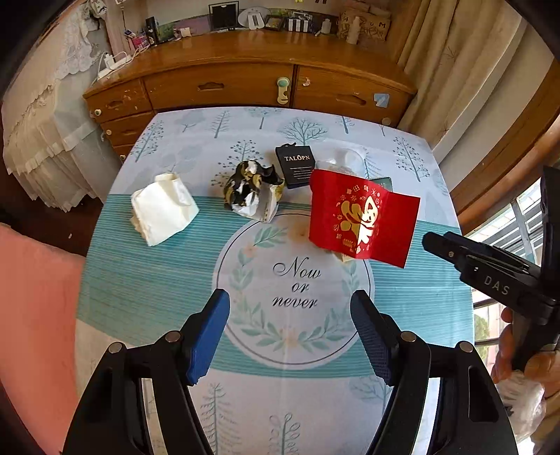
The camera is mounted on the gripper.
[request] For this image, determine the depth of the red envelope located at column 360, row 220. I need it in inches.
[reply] Its depth is about 9.1 in.
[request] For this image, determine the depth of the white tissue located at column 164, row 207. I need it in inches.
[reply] Its depth is about 9.5 in.
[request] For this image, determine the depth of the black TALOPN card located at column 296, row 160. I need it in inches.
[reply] Its depth is about 12.8 in.
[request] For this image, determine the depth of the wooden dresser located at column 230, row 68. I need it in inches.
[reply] Its depth is about 17.6 in.
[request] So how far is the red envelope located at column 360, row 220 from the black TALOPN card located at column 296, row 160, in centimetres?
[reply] approx 15.5 cm
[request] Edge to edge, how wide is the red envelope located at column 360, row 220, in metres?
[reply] I'd say 0.089 m.
